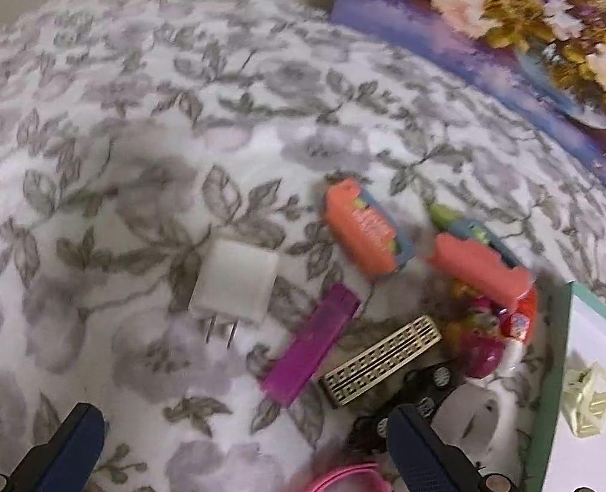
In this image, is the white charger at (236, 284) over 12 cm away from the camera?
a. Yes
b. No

a

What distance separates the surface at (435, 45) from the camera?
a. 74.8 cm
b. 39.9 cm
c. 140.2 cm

b

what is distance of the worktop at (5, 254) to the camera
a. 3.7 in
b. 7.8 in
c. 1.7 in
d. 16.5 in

b

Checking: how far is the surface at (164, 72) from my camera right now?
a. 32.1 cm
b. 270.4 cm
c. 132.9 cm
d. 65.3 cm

a

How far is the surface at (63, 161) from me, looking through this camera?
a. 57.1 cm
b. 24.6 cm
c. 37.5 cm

b

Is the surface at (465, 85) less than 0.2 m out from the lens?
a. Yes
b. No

b

